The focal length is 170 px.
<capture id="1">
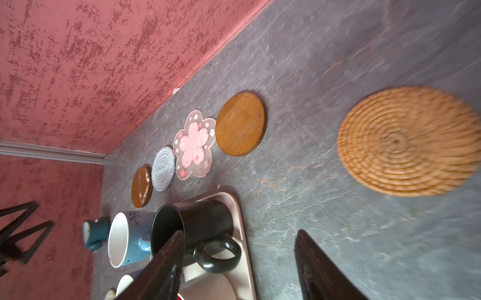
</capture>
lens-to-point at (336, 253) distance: 19.2 centimetres.
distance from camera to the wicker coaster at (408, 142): 16.9 centimetres.
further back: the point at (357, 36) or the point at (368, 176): The point at (357, 36).
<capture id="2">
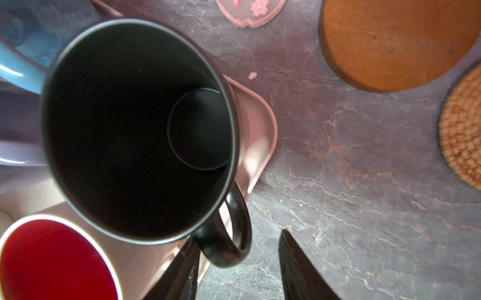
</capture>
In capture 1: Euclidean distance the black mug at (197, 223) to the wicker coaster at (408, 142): 25.3 centimetres.
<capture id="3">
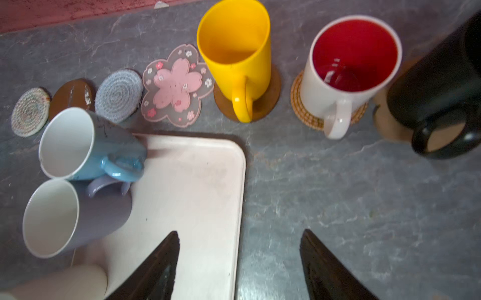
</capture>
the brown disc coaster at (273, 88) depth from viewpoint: 26.5 centimetres.
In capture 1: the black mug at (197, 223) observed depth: 22.6 centimetres.
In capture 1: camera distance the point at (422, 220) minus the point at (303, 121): -8.4 centimetres.
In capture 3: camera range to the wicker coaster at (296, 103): 25.9 centimetres.
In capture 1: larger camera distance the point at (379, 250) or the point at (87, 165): The point at (87, 165).
